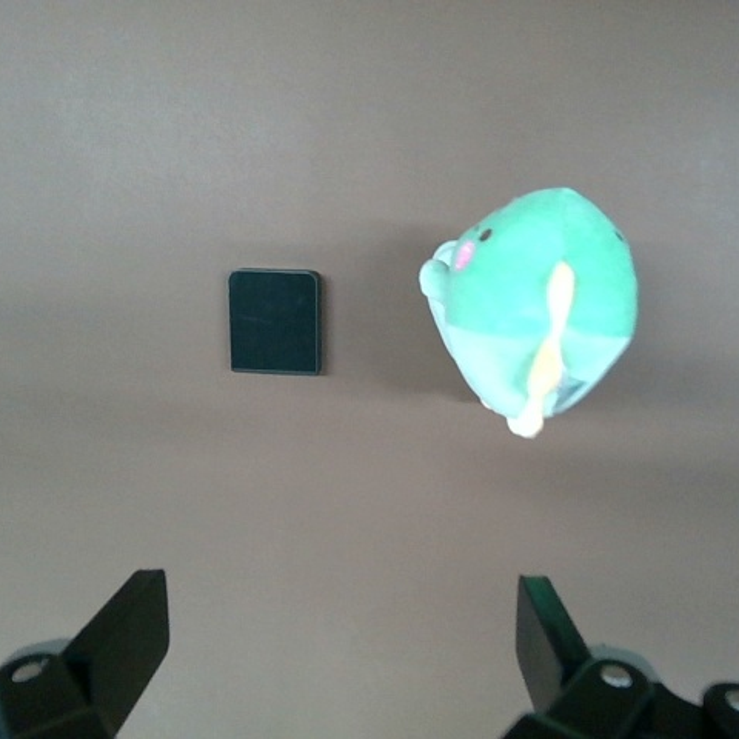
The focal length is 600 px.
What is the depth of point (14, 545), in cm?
55.6
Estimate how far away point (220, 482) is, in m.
0.523
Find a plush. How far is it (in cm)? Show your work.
Location: (531, 293)
Edges: (455, 361), (629, 251)
Size in the image = sqrt((629 - 455)^2 + (361 - 251)^2) = 206 px
Physical size: about 11.0 cm
Depth = focal length * physical size / size in the image = 600 * 11.0 / 206 = 32.0 cm
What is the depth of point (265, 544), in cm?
53.3
